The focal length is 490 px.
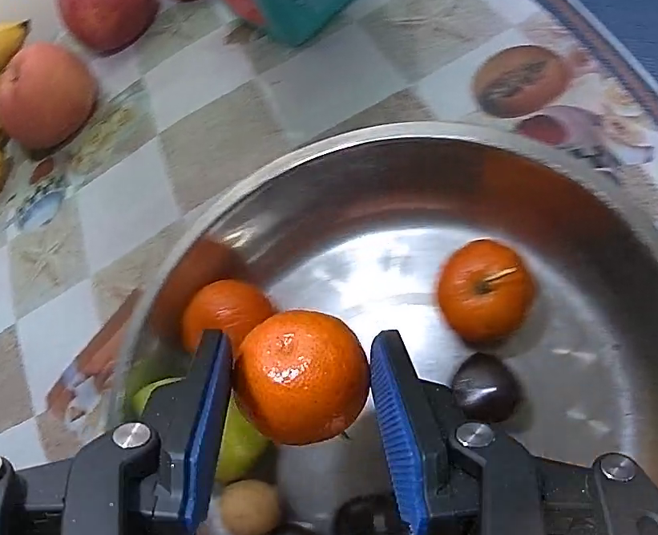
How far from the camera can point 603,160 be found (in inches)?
7.43

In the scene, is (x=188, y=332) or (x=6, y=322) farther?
(x=6, y=322)

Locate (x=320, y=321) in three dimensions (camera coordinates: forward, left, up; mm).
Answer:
(128, 2, -14)

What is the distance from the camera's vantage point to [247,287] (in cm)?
19.5

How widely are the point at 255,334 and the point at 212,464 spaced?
0.047 m

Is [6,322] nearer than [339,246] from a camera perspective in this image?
No

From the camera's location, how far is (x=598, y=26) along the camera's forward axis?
0.207 metres

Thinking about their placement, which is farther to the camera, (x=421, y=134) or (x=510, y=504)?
(x=421, y=134)

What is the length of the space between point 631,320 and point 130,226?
0.810ft

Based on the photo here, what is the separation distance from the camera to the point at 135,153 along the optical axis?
272 mm

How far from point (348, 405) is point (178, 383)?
0.147 feet

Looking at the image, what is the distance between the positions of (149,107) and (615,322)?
0.914 ft

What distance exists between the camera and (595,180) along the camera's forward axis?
158mm

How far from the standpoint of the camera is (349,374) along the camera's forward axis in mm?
122

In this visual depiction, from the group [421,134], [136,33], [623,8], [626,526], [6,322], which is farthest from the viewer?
[136,33]

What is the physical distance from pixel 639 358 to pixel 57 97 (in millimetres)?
340

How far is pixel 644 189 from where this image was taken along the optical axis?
0.179 meters

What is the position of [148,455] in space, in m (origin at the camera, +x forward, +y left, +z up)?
(0.076, 0.030, -0.033)

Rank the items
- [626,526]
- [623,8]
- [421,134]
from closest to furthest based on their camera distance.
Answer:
[626,526] → [421,134] → [623,8]

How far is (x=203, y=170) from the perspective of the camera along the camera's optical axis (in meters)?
0.251

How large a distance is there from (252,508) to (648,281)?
0.543ft

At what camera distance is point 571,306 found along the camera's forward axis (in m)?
0.177

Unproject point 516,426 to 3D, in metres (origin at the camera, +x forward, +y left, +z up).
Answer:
(0.173, -0.072, -0.062)
